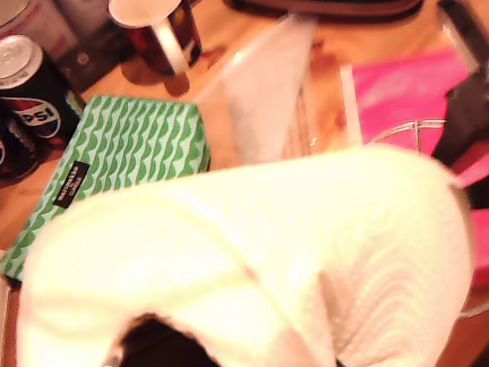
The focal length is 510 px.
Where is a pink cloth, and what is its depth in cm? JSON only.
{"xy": [397, 92], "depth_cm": 51.6}
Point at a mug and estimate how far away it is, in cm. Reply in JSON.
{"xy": [152, 8], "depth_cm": 53.7}
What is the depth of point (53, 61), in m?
0.567
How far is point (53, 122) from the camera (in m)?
0.535
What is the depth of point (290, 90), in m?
0.546
